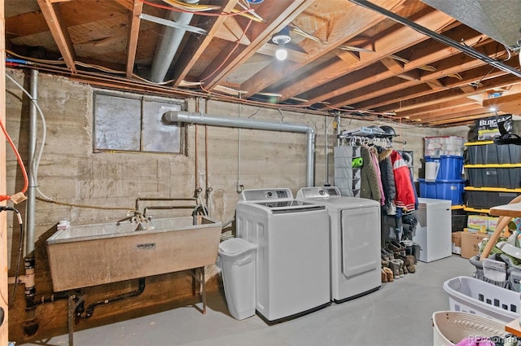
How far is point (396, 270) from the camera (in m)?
3.580
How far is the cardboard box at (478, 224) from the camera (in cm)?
443.0
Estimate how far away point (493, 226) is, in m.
4.293
